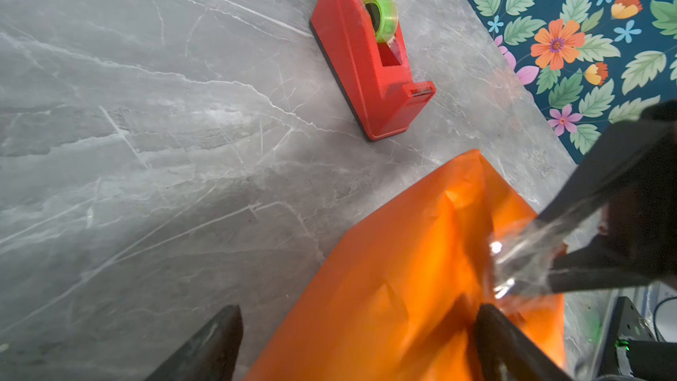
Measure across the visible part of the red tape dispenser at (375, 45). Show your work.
True size ≈ 7.8 cm
Opposite edges: (332, 67), (401, 32)
Size in the image = √((401 − 332)² + (67 − 32)²) = 77 px
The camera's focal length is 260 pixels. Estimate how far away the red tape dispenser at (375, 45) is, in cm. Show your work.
Distance = focal length × true size / size in the image = 260 × 7.8 / 77 = 26.3 cm
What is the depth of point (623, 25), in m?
0.481
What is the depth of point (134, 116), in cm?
18.1
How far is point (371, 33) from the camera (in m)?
0.242
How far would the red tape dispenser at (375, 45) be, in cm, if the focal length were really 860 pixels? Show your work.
Distance = focal length × true size / size in the image = 860 × 7.8 / 77 = 87.1 cm
